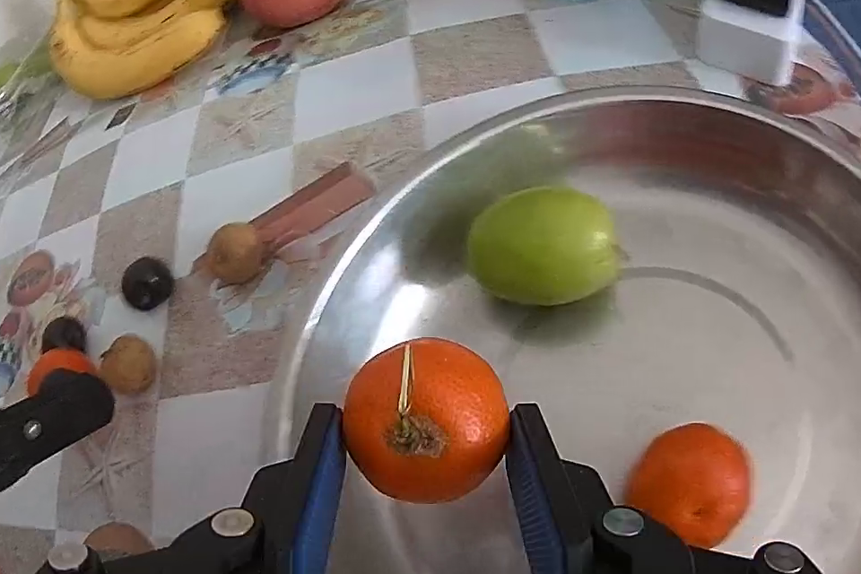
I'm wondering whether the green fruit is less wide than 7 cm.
Yes
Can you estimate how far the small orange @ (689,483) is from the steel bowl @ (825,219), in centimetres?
Just about 11.4 cm.
